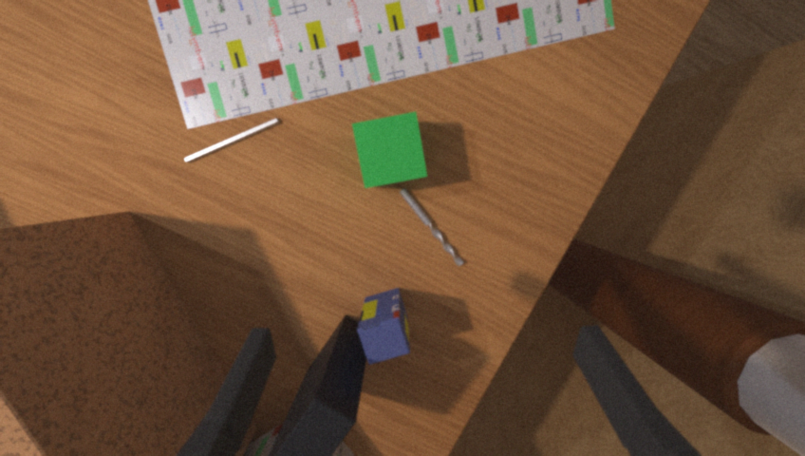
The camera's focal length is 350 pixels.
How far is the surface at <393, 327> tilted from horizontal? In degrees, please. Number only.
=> 0
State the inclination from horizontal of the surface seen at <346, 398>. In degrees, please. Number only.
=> 90
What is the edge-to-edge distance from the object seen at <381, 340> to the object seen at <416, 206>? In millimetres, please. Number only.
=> 44
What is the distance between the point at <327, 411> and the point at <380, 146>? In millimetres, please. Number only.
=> 143
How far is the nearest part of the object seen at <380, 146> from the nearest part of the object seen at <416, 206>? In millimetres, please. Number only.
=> 6
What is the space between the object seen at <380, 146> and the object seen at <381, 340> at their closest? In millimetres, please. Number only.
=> 77
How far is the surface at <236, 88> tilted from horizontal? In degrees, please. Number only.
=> 0
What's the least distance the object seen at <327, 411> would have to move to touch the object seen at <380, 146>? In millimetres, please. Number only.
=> 97
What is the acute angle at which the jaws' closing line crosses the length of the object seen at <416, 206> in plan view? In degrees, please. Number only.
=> 52
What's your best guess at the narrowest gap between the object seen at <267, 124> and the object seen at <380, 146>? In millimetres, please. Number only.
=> 54
